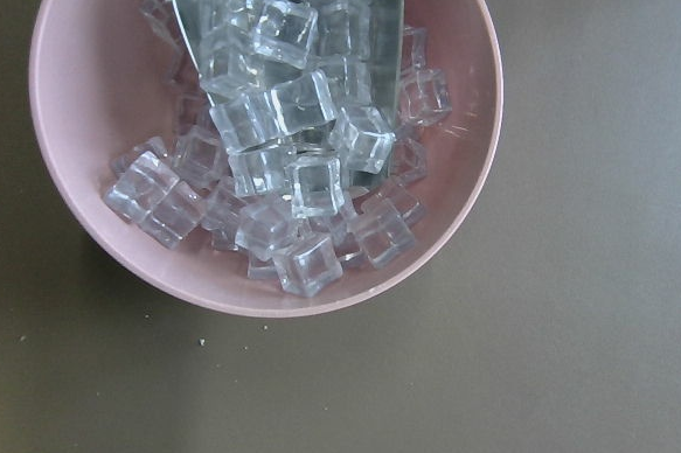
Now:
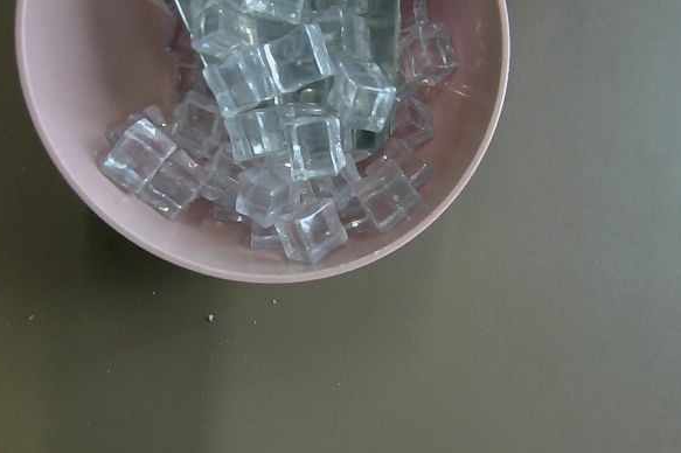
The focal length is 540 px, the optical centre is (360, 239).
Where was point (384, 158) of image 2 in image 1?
[380, 195]
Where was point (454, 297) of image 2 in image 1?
[441, 326]
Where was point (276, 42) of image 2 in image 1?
[282, 87]
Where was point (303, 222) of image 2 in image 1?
[301, 258]
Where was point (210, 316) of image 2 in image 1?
[202, 341]
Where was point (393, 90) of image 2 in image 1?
[391, 135]
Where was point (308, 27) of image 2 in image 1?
[314, 74]
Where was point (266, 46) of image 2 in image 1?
[273, 91]
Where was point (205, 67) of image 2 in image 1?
[211, 105]
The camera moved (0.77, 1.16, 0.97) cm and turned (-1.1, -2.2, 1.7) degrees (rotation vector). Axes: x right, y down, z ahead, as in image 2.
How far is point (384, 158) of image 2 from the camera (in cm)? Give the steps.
Match in image 1: (380, 195)
Lens distortion: small
With the camera's turn undone = (380, 195) rotated by (1.1, 2.2, -1.7) degrees = (399, 184)
Parallax in y = 184 − 158 = 26 px
Pixels from centre = 184 − 239 = -55 px
Depth = (focal length × move down − pixels from centre × move ahead) / parallax = (540 × 1.16 − (-55) × 0.97) / 26 = (626.4 − (-53.35)) / 26 = 679.75 / 26 = 26.1 cm
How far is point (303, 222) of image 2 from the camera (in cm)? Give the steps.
Match in image 1: (301, 258)
Lens distortion: small
With the camera's turn undone = (301, 258) rotated by (1.1, 2.2, -1.7) degrees = (322, 249)
Parallax in y = 249 − 222 = 27 px
Pixels from centre = 249 − 239 = 10 px
Depth = (focal length × move down − pixels from centre × move ahead) / parallax = (540 × 1.16 − 10 × 0.97) / 27 = (626.4 − 9.7) / 27 = 616.7 / 27 = 22.8 cm
